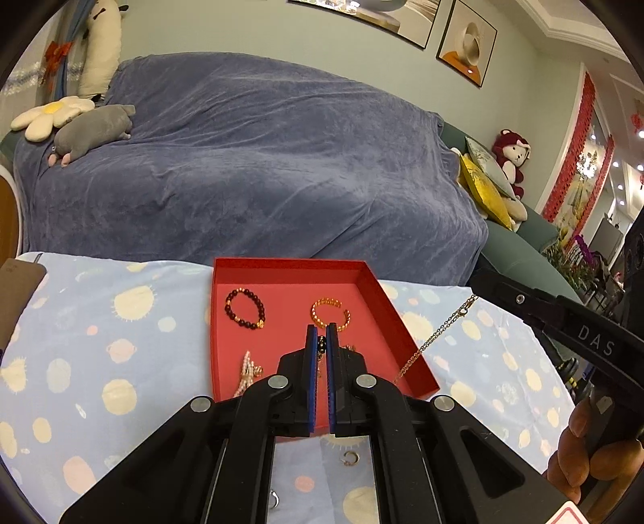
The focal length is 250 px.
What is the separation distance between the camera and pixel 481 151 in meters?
1.362

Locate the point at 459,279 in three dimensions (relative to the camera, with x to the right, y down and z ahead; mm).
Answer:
(667, 40, 1094)

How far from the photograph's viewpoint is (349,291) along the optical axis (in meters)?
0.418

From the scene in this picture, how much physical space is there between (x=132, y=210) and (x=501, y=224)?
1843mm

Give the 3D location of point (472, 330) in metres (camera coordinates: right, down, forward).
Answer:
(0.300, 0.120, 0.430)

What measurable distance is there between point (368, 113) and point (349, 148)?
28.8 centimetres

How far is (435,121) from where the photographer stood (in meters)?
1.344

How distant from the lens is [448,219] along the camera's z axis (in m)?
1.002

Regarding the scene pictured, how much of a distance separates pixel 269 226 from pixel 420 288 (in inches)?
19.87

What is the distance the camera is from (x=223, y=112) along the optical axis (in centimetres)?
88.2

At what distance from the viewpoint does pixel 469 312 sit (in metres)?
0.476

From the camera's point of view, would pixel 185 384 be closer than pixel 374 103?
Yes

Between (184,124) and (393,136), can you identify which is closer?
(184,124)

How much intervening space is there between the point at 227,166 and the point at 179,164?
17.8 cm

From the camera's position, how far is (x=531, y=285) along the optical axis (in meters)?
0.823

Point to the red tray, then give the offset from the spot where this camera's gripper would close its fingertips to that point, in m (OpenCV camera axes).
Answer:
[282, 268], offset (-0.061, -0.038, 0.241)

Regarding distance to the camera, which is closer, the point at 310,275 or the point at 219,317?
the point at 219,317

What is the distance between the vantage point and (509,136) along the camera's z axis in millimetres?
1459
